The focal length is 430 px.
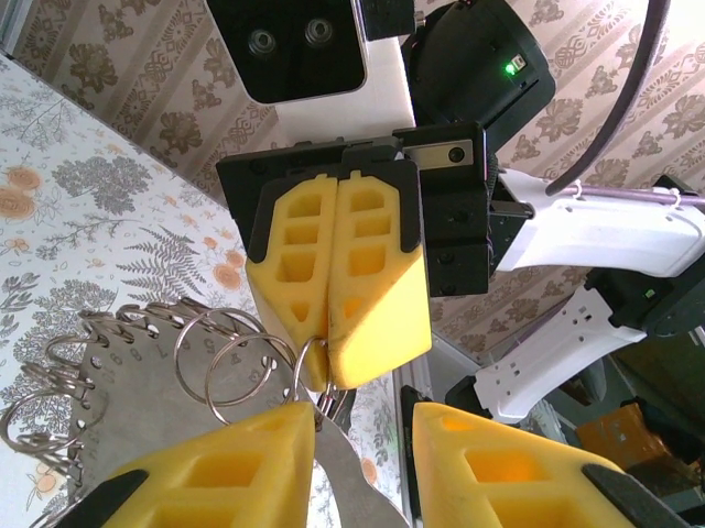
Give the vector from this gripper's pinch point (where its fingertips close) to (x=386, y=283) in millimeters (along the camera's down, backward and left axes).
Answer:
(-30, -15, -6)

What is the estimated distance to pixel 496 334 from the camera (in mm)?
922

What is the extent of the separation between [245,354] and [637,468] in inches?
139.91

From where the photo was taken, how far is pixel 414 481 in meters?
0.560

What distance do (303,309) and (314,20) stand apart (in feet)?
0.279

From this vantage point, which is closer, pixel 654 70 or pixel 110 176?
pixel 110 176

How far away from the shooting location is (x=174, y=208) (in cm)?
57.7

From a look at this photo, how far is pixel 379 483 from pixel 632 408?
3312 mm

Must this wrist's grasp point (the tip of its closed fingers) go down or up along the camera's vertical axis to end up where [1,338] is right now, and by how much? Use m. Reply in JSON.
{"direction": "down", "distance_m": 0.024}

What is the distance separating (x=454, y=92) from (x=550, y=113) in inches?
20.72

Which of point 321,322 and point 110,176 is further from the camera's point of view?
point 110,176

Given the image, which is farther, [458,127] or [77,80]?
[77,80]

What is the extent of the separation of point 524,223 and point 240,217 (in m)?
0.191

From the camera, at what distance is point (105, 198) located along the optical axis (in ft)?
1.647

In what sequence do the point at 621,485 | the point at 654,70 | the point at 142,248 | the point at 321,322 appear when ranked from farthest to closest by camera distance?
1. the point at 654,70
2. the point at 142,248
3. the point at 321,322
4. the point at 621,485

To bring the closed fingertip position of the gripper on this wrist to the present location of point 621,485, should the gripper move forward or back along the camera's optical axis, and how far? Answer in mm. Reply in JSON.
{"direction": "back", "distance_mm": 35}

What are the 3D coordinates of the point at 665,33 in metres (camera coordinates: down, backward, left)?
(-0.318, -0.584, -0.425)

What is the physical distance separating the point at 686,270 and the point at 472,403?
288 millimetres

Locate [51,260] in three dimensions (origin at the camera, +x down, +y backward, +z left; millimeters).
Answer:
(-4, -407, 292)

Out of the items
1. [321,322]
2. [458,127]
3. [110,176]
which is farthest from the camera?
[110,176]

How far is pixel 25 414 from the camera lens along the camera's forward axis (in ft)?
1.042

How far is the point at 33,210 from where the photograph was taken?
16.81 inches

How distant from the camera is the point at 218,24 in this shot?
126 millimetres

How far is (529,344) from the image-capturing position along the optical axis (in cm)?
49.3

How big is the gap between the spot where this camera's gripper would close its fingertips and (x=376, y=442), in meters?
0.511

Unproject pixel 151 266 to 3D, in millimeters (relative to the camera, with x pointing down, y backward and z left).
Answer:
(2, -487, 233)

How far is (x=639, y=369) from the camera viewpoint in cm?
371.2
